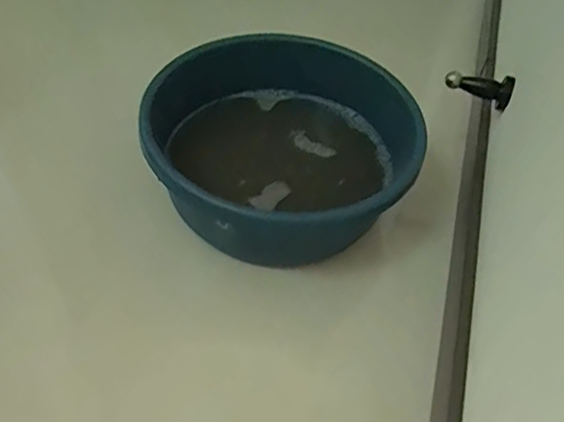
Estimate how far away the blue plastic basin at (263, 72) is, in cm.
68.6
